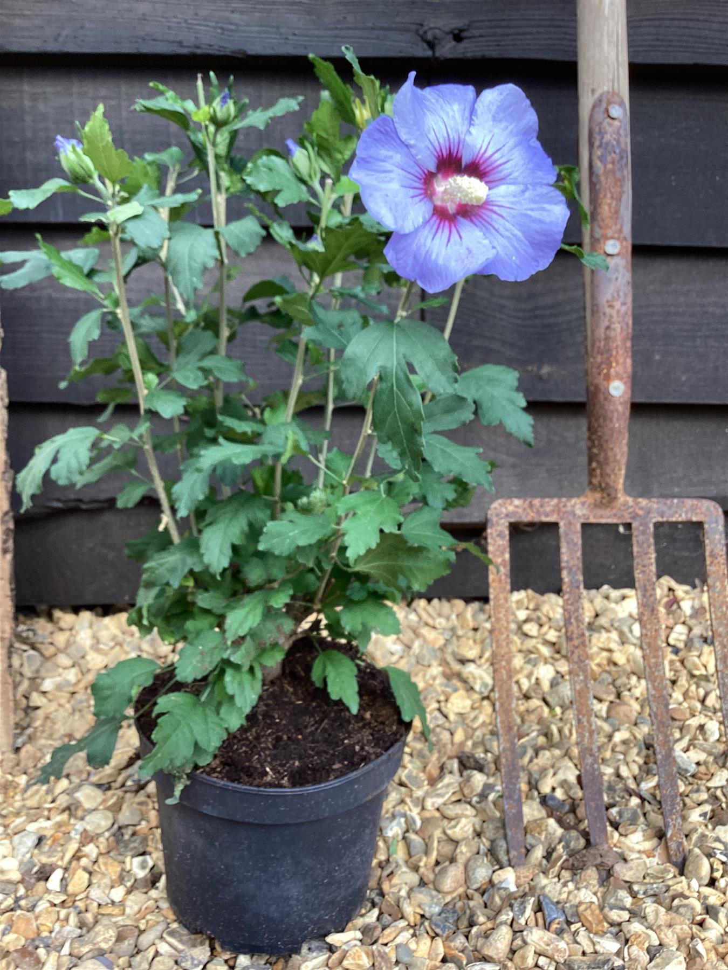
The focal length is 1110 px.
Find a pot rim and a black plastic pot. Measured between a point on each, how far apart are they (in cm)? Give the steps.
Pot rim: pixel (282, 797), depth ≈ 78.7 cm
Black plastic pot: pixel (272, 856), depth ≈ 81.2 cm
Gap across the image ≈ 5.1 cm
Depth gap = 81.2 − 78.7 = 2.5 cm
Straight-line distance = √(gap across the image² + depth gap²) = √(5.1² + 2.5²) = 5.7 cm
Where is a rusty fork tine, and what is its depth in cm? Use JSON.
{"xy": [506, 687], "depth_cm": 94.6}
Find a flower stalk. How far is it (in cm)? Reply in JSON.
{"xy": [141, 385], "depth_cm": 78.7}
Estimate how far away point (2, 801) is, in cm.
98.3
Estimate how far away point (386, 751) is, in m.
0.83
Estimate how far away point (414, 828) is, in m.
0.96
